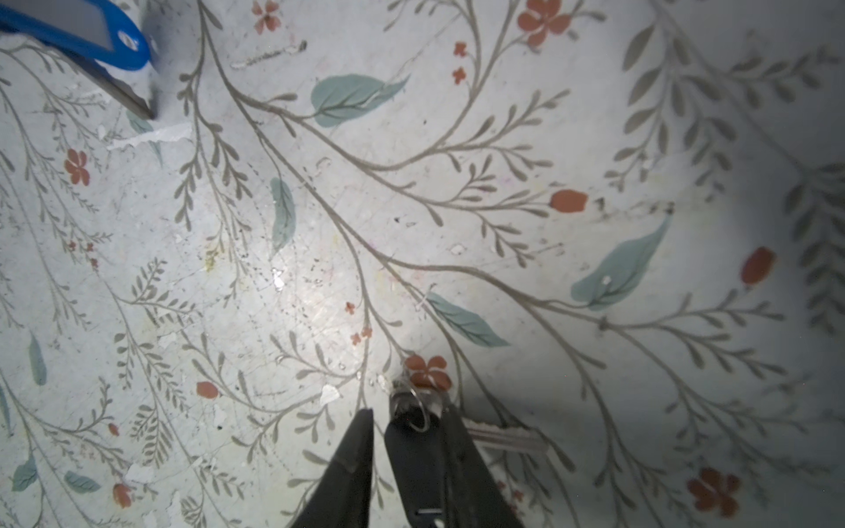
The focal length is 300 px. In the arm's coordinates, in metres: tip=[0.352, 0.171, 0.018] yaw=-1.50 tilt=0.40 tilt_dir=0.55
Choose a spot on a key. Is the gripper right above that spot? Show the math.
Key: pixel (502, 439)
Going straight down, the gripper lands at: (407, 412)
Gap right in the image ~ 0.032 m
Gap up in the image ~ -0.007 m
Image right, in the arm's axes = (cos(yaw), sin(yaw)) = (cos(-1.50), sin(-1.50)) = (0.071, -0.997)
Image up, in the arm's axes = (-sin(yaw), cos(yaw)) = (0.997, 0.071)
Move = gap right * image right + gap up * image up = 0.032 * (0.071, -0.997) + (-0.007) * (0.997, 0.071) = (-0.005, -0.032) m
Goal = tip + move = (0.352, 0.171) + (-0.005, -0.032) = (0.347, 0.139) m
Distance to move = sqrt((-0.005)**2 + (-0.032)**2) = 0.032 m
Lined up (within 0.02 m)? 0.032 >= 0.02, so no
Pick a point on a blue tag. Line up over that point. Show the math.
Blue tag: pixel (91, 39)
Going straight down, the gripper lands at: (407, 412)
Gap right in the image ~ -0.096 m
Gap up in the image ~ 0.114 m
Image right, in the arm's axes = (cos(yaw), sin(yaw)) = (cos(-1.50), sin(-1.50)) = (0.071, -0.997)
Image up, in the arm's axes = (-sin(yaw), cos(yaw)) = (0.997, 0.071)
Move = gap right * image right + gap up * image up = -0.096 * (0.071, -0.997) + 0.114 * (0.997, 0.071) = (0.107, 0.104) m
Goal = tip + move = (0.352, 0.171) + (0.107, 0.104) = (0.459, 0.275) m
Distance to move = sqrt(0.107**2 + 0.104**2) = 0.149 m
Lined up already (within 0.02 m)? 0.149 >= 0.02, so no
